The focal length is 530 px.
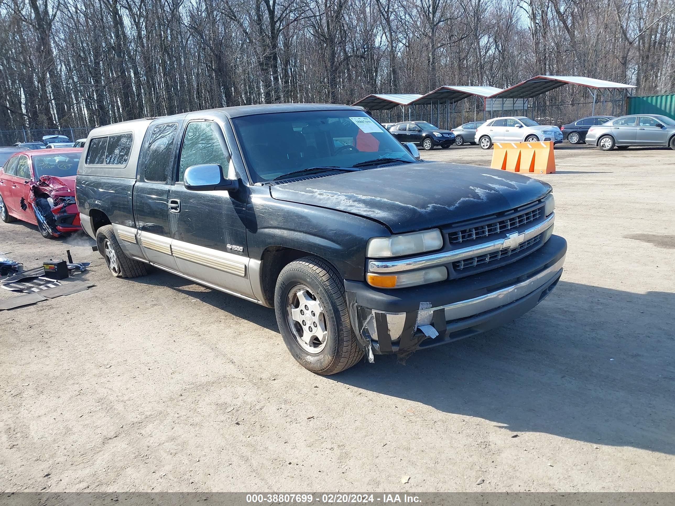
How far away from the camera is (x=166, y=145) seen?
5.27 metres

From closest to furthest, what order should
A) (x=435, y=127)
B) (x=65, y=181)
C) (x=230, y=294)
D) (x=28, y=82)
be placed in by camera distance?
(x=230, y=294)
(x=65, y=181)
(x=435, y=127)
(x=28, y=82)

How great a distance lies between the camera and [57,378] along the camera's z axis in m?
4.19

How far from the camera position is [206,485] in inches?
112

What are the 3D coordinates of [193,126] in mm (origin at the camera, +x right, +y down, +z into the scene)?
(-1332, -1169, 4941)

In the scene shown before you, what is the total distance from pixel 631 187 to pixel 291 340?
428 inches

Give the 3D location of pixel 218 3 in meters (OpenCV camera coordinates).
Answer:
(-8.42, -17.73, 37.78)

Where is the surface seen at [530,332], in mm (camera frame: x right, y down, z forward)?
(1614, 667, 4453)

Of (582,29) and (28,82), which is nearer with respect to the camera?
(28,82)

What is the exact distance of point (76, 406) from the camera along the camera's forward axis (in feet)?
12.3

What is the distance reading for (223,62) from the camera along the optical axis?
1526 inches

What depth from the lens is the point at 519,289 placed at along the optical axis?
3639 millimetres

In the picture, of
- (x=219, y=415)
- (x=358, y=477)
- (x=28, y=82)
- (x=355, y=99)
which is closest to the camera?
(x=358, y=477)

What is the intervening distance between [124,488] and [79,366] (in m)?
1.82

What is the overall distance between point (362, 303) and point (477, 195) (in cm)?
111

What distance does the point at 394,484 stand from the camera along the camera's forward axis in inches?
108

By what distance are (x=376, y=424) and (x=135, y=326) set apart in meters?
2.92

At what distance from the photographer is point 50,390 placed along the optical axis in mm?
3994

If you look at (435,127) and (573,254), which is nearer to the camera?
(573,254)

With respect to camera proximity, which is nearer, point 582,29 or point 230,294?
point 230,294

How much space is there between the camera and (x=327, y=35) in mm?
41625

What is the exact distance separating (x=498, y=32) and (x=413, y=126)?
26.1 metres

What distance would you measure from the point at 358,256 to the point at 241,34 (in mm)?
39518
